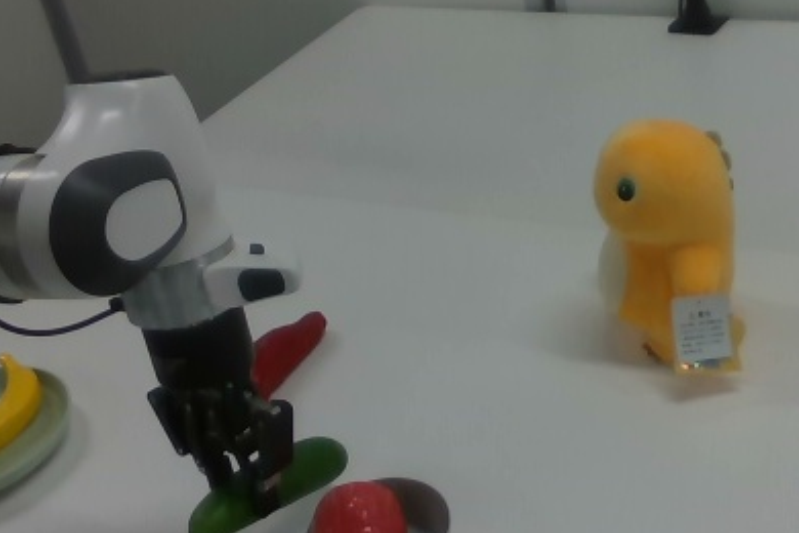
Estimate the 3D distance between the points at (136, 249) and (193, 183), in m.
0.086
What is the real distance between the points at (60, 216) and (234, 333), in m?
0.190
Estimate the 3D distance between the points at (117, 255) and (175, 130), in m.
0.111
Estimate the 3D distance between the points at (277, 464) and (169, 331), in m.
0.130
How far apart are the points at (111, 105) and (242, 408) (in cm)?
24.6
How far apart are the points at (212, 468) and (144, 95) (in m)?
0.318
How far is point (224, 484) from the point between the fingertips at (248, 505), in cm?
2.7
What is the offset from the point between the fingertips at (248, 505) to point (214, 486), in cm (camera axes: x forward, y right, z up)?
-0.2, -2.7, 1.5
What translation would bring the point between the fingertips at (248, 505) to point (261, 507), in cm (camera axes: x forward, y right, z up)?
-2.9, 1.6, 0.4
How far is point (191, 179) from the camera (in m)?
0.864
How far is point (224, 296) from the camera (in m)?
0.892
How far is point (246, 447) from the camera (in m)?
0.950
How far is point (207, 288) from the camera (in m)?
0.884
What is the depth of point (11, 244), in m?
0.774
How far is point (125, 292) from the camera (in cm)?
88.8
